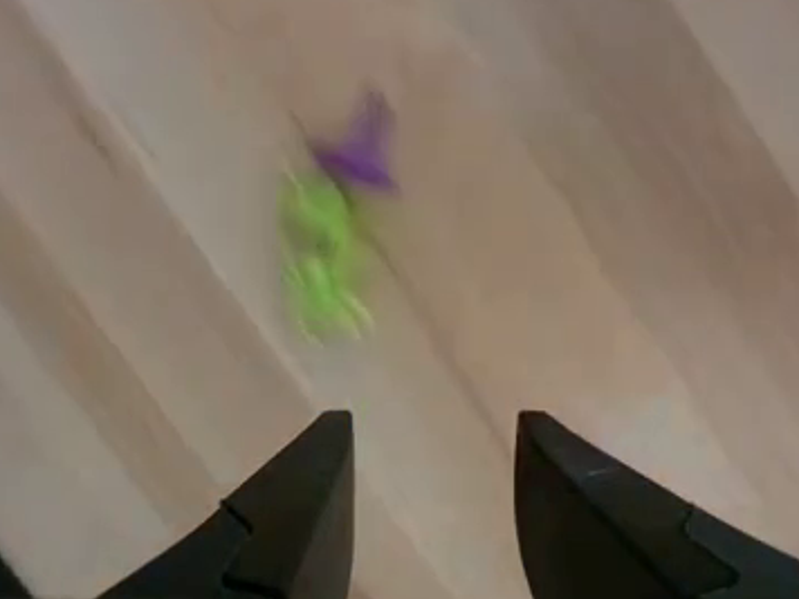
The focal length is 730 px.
Moving forward 4.4 cm along where it's aimed, does the hand stay short of the green-and-purple trinket seen at column 328, row 234? Yes
Does the green-and-purple trinket seen at column 328, row 234 appear on the right-hand side relative to the gripper? No
